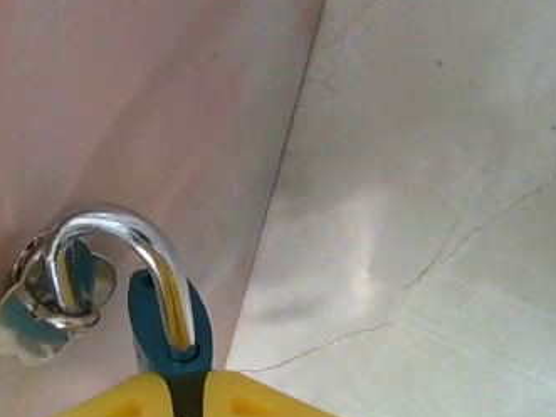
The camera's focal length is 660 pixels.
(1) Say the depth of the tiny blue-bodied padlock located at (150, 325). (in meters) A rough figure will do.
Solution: 0.10 meters
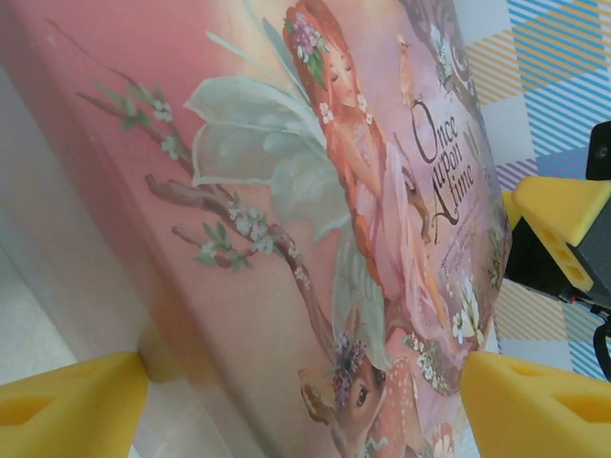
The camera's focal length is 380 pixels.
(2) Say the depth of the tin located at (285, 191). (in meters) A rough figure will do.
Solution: 0.08 meters
